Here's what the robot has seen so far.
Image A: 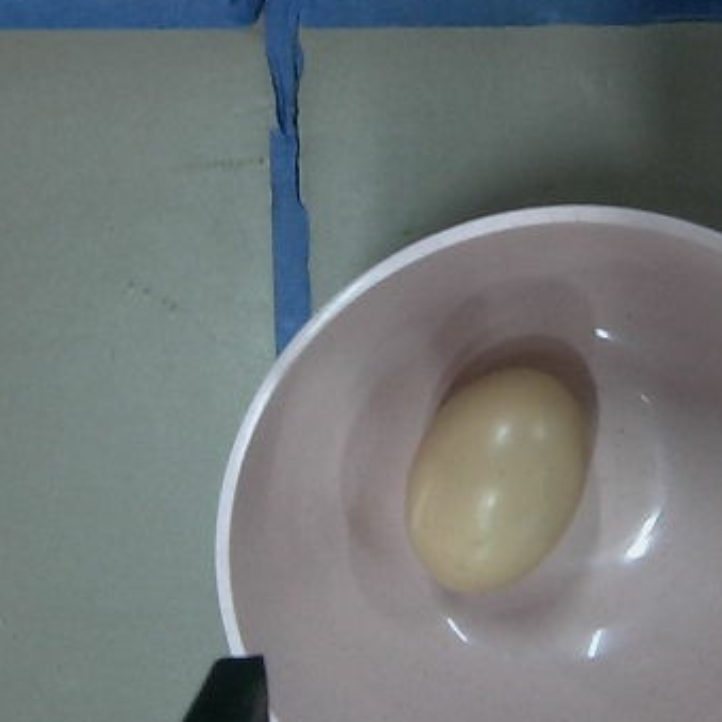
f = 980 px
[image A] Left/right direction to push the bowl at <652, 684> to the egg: left.
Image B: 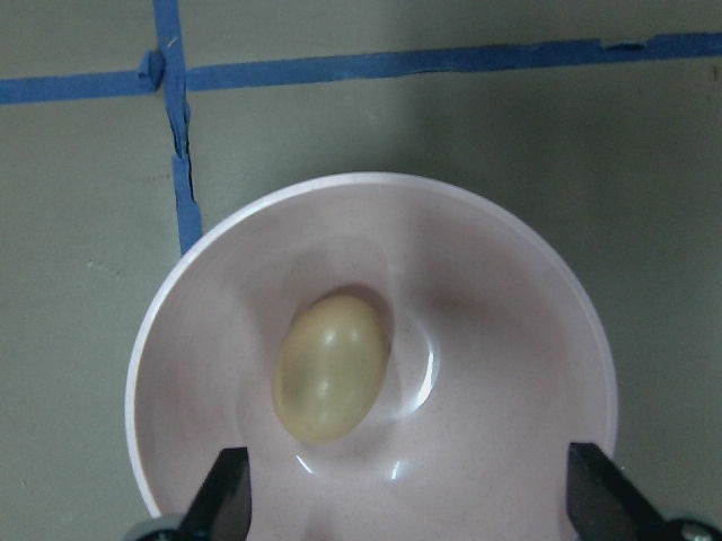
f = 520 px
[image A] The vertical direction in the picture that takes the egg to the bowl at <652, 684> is down.
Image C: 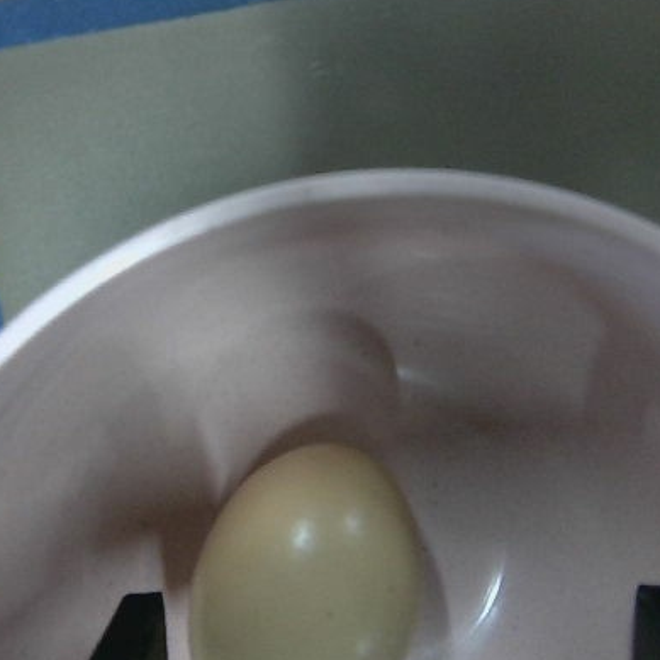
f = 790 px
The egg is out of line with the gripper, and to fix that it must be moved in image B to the right.
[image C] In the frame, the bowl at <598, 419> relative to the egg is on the right.
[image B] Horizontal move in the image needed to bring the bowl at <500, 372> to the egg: left.
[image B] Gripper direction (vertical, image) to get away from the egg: down.
